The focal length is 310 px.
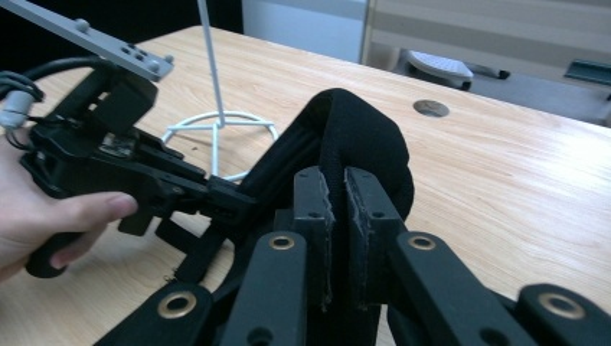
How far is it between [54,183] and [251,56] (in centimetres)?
45.0

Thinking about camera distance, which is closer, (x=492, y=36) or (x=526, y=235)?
(x=526, y=235)

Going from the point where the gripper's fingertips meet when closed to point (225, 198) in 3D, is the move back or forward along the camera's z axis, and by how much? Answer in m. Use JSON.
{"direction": "forward", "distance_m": 0.106}

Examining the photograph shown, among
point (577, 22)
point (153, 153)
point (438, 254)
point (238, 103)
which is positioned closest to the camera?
point (438, 254)

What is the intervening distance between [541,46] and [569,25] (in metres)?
0.091

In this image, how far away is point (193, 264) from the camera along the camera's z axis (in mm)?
223

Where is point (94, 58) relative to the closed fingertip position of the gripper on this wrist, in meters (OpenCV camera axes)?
(-0.119, -0.069, 0.050)

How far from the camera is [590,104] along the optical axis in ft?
5.144

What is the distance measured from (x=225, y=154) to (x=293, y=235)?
0.940 feet

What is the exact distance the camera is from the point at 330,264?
8.9cm

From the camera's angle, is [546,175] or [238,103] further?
[238,103]

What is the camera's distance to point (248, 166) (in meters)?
0.329

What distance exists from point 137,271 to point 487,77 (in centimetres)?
205.5

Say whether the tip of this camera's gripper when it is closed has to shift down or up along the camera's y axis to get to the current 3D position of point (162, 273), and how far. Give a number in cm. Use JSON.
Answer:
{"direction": "down", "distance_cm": 6.6}

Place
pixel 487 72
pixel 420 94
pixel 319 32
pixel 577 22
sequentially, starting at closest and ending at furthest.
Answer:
pixel 420 94
pixel 577 22
pixel 319 32
pixel 487 72

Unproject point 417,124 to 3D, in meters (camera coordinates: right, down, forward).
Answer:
(0.144, -0.063, 0.398)

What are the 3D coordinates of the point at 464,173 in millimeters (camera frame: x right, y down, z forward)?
(169, 0, 328)

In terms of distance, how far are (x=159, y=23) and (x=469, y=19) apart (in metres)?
1.253

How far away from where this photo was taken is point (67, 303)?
0.701 feet

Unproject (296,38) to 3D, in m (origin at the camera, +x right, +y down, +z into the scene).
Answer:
(-0.042, -0.718, 1.650)

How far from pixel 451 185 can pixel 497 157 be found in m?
0.083

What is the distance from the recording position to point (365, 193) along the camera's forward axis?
89 millimetres

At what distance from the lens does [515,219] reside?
0.279 metres

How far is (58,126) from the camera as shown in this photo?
162mm

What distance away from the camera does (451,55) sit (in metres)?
1.287

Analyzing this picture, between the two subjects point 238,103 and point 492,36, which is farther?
point 492,36

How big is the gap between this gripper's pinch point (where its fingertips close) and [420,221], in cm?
19.2
